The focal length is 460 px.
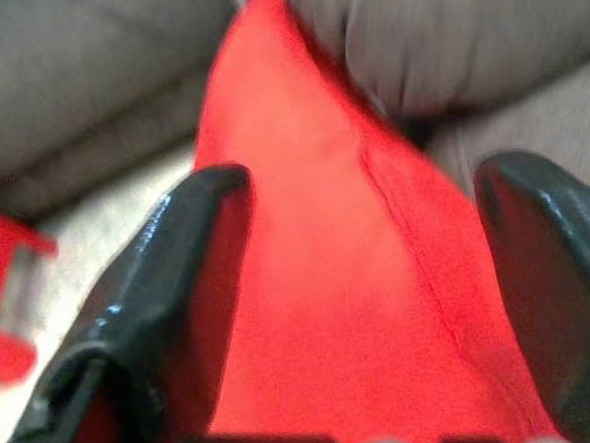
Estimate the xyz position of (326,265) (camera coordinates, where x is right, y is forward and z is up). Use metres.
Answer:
(0.012, 0.182, -0.017)

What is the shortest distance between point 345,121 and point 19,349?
92.1 cm

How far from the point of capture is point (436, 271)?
167 millimetres

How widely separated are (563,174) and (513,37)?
14.4 cm

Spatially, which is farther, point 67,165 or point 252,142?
point 67,165

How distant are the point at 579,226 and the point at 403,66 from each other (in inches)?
6.16

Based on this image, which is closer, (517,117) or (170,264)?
(170,264)

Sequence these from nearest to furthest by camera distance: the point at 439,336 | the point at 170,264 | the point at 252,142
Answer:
the point at 170,264, the point at 439,336, the point at 252,142

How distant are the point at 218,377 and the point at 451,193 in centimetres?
15.8

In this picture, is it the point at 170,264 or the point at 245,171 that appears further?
the point at 245,171

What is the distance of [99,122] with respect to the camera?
857 mm

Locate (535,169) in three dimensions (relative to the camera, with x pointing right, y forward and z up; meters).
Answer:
(0.042, 0.079, 0.009)

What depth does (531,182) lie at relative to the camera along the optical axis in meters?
0.075

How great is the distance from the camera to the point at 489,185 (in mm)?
89

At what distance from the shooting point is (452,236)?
0.184m

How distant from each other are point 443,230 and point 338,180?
5.3 centimetres

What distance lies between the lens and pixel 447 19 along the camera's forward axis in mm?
192

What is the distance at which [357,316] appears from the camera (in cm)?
16.5

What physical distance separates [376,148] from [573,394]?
167 millimetres

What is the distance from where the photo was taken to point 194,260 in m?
0.065

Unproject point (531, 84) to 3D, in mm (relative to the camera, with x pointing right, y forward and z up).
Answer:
(106, 200, 62)

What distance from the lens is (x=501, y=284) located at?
0.290 ft

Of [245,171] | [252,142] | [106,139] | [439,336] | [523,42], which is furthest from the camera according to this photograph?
[106,139]
